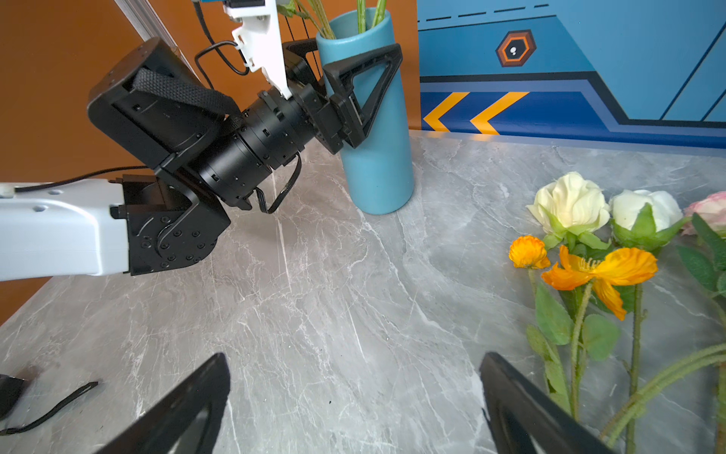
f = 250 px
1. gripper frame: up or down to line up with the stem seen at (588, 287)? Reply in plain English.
In gripper coordinates, the vertical direction toward the stem seen at (588, 287) is down.
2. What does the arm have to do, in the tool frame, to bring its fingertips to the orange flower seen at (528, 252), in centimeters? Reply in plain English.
In the gripper frame, the offset from the fingertips to the orange flower seen at (528, 252) is 19 cm right, 6 cm down and 16 cm forward.
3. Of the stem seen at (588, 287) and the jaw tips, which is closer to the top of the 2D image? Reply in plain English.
The stem seen at (588, 287) is closer to the top edge than the jaw tips.
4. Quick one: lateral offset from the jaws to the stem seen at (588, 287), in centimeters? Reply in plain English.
20 cm right to line up with the stem seen at (588, 287).
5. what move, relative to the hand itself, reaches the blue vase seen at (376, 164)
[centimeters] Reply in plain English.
Roughly 3 cm right, 0 cm up and 24 cm forward.
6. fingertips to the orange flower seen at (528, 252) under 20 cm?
nope
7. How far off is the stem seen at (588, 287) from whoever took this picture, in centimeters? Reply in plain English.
Roughly 21 cm from the viewpoint.
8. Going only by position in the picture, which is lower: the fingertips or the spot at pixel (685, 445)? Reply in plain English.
In the picture, the spot at pixel (685, 445) appears lower than the fingertips.
